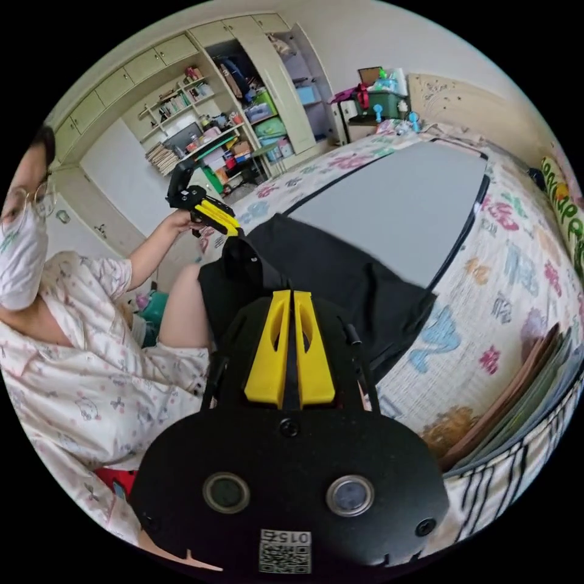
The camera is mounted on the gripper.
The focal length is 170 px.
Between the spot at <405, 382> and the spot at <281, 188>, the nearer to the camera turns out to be the spot at <405, 382>.
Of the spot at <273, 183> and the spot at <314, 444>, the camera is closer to the spot at <314, 444>.
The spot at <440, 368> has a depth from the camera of 23 cm.
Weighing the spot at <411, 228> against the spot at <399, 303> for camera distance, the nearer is the spot at <399, 303>.
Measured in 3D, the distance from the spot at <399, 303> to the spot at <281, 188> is 77 cm.
